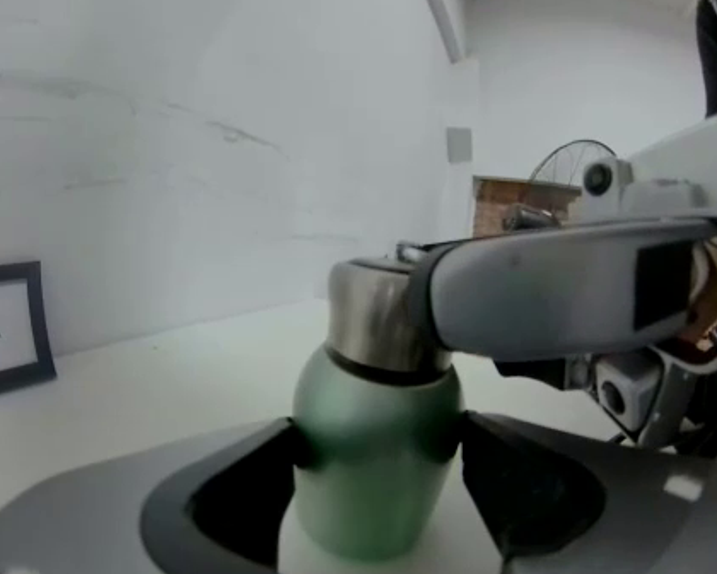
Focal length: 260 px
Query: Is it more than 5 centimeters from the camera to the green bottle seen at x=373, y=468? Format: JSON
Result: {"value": true}
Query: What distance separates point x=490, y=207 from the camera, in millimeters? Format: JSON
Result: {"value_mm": 1480}
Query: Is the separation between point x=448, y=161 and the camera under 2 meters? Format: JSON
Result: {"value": true}
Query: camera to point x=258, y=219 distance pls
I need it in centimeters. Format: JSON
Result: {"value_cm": 41.5}
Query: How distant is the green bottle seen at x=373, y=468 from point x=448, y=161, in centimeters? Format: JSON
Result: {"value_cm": 161.5}
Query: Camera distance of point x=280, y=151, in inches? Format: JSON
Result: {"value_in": 16.5}
